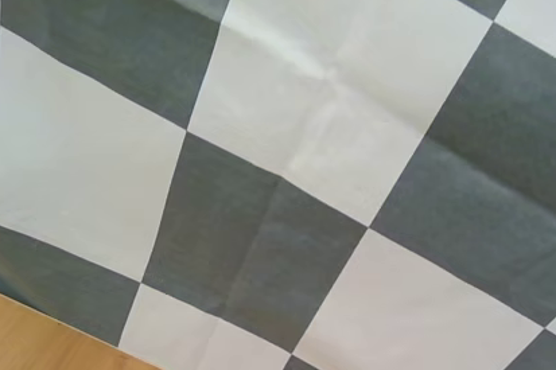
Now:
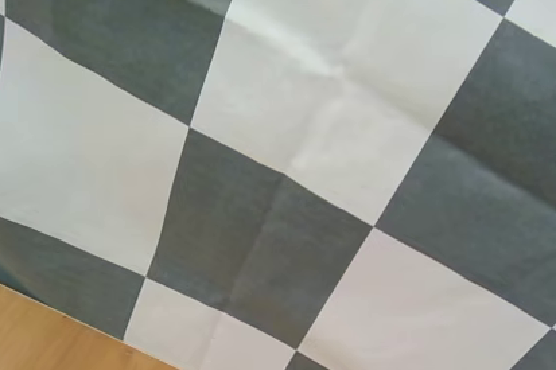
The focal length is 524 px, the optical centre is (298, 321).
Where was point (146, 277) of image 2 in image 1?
[141, 283]
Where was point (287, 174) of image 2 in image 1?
[283, 176]
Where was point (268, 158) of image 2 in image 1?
[263, 162]
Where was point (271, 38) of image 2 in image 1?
[265, 43]
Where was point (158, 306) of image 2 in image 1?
[153, 312]
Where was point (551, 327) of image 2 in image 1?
[544, 327]
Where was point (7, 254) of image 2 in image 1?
[3, 262]
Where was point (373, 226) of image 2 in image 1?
[368, 227]
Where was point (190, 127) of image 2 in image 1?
[187, 130]
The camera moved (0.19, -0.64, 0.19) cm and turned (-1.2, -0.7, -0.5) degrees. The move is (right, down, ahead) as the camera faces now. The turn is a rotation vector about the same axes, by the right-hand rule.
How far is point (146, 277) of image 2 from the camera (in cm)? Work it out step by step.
Match in image 1: (141, 283)
Lens distortion: small
With the camera's turn undone = (141, 283) rotated by (1.2, 0.7, 0.5) degrees = (148, 271)
Disparity in y = 271 - 277 = -6 px, too small to triangulate
Estimated depth ≈ 48.2 cm
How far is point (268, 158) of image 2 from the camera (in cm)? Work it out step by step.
Match in image 1: (263, 162)
Lens distortion: small
With the camera's turn undone = (263, 162) rotated by (1.2, 0.7, 0.5) degrees = (271, 150)
Disparity in y = 150 - 158 = -8 px, too small to triangulate
Estimated depth ≈ 39.0 cm
